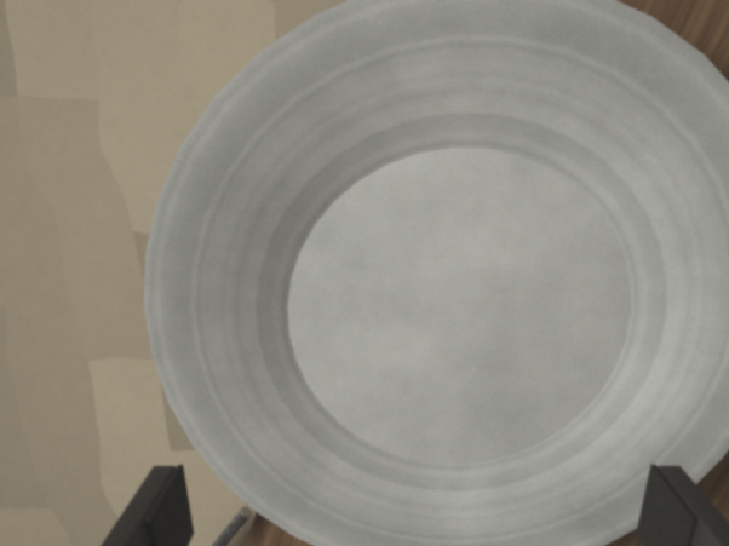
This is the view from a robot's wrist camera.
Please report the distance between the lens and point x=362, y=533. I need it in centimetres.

22.7 centimeters

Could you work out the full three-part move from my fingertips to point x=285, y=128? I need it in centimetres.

4.1 centimeters left / 8.0 centimeters up / 8.6 centimeters forward

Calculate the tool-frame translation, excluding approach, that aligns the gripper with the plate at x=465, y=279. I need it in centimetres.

2.5 centimeters right / 2.3 centimeters up

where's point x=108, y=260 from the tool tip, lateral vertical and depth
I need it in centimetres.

12.1 centimeters left / 2.8 centimeters up / 10.4 centimeters forward

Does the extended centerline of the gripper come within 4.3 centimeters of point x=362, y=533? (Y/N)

N

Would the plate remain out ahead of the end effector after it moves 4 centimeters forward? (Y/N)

Y

